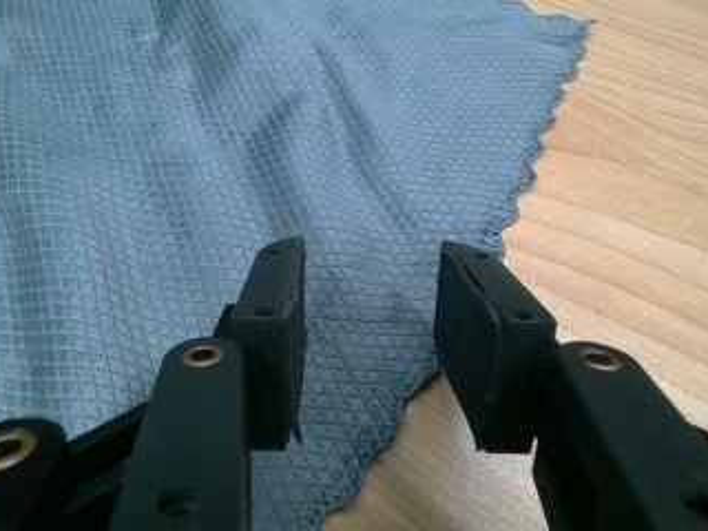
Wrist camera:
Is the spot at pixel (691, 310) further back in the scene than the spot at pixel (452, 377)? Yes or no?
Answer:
Yes.
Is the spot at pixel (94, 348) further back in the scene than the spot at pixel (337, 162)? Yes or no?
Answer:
No.
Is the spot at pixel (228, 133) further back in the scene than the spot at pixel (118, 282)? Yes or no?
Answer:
Yes.
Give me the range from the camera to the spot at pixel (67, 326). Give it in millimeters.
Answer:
105 mm.
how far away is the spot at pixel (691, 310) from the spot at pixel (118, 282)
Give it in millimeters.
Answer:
139 mm.
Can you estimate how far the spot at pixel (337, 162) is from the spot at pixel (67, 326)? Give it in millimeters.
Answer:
80 mm.
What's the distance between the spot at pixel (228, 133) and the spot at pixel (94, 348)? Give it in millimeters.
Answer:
70 mm.
